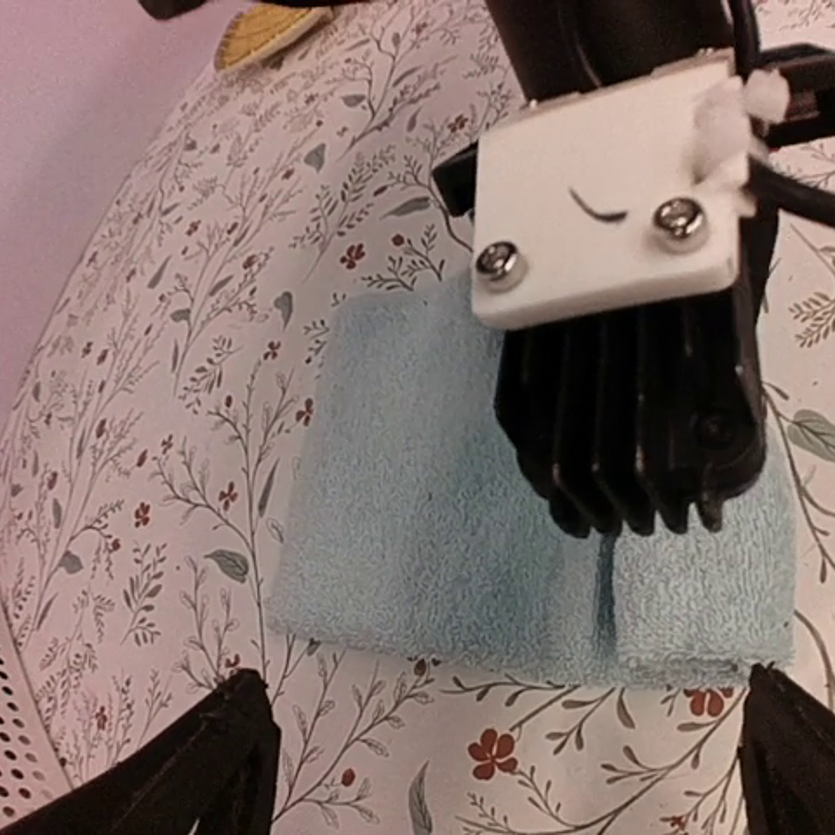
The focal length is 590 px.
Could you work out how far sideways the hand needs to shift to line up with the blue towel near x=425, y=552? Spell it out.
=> left by thirty millimetres
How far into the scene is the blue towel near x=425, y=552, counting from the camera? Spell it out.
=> two hundred nine millimetres
